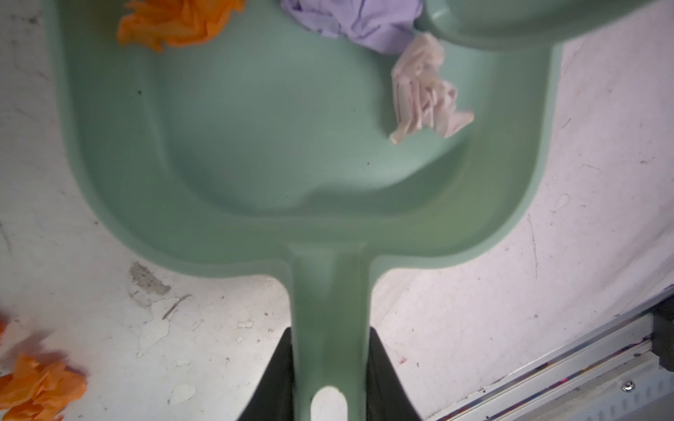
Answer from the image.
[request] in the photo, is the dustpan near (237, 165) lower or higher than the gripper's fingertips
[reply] higher
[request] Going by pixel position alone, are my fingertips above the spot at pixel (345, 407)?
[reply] yep
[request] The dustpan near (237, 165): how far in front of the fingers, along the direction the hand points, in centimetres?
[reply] 2.8 centimetres
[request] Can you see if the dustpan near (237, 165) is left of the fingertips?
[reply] yep
